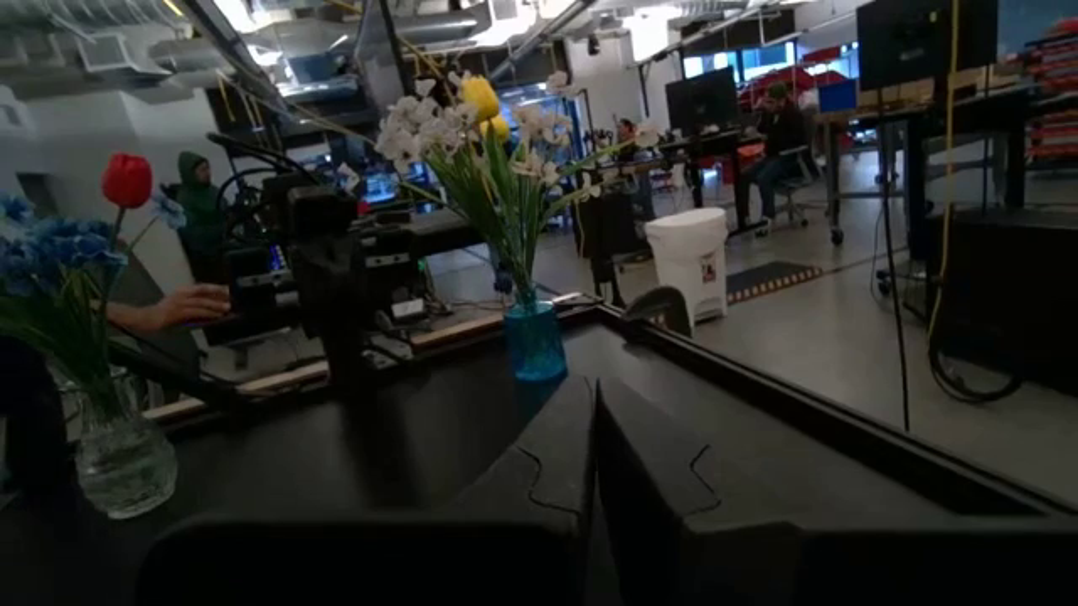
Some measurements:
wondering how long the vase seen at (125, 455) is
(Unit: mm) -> Maybe 129 millimetres.
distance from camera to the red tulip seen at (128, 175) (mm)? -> It's about 457 millimetres away.
